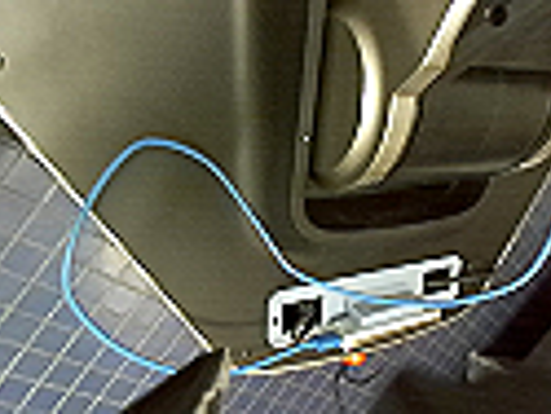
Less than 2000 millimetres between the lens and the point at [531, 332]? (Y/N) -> Y
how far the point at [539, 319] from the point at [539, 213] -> Around 433 millimetres.
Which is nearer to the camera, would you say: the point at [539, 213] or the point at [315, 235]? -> The point at [315, 235] is nearer.
